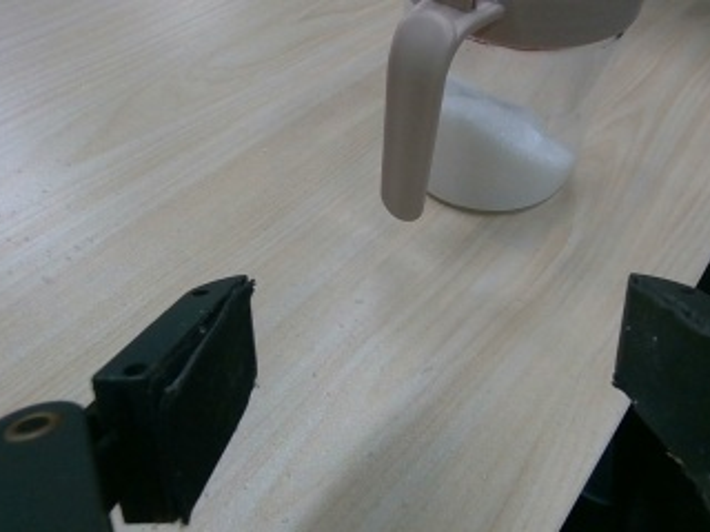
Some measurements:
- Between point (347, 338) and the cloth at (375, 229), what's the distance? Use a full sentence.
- The camera can't see the cloth from here.
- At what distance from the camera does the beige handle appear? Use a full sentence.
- The beige handle sits 13.8 centimeters from the camera.
